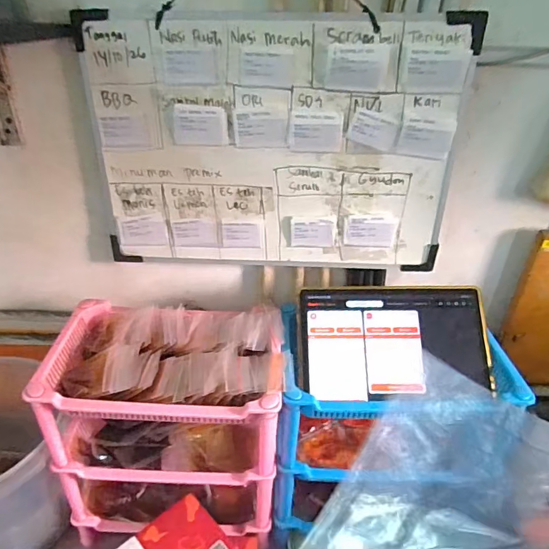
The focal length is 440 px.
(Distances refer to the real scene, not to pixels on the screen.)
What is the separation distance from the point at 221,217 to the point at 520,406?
463mm

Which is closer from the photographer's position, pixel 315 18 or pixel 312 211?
pixel 315 18

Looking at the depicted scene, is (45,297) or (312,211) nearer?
(312,211)

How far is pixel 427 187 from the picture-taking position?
61.4cm

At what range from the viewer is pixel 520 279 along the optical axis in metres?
0.729

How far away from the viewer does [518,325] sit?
753 millimetres

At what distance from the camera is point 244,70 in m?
0.550

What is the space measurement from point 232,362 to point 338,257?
233 millimetres

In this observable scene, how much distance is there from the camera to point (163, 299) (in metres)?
0.730

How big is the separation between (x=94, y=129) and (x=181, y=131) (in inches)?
4.61

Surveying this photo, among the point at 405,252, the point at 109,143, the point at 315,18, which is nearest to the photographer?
the point at 315,18

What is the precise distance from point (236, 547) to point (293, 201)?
0.495 m

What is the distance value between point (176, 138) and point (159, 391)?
333 millimetres

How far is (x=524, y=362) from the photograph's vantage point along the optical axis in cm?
77.0

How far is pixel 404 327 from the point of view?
0.610 metres

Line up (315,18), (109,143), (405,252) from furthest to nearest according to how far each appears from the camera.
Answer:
(405,252) > (109,143) > (315,18)

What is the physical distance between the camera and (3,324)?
733 mm

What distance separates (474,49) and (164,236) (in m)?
0.471

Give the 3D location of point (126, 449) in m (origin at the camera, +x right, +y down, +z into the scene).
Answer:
(-0.226, 0.267, 0.660)

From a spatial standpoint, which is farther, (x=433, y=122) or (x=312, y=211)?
(x=312, y=211)

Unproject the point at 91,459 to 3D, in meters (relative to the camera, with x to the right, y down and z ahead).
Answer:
(-0.259, 0.261, 0.609)

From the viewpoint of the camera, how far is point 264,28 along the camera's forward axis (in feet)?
1.731

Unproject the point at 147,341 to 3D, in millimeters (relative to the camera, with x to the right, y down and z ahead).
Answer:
(-176, 93, 601)
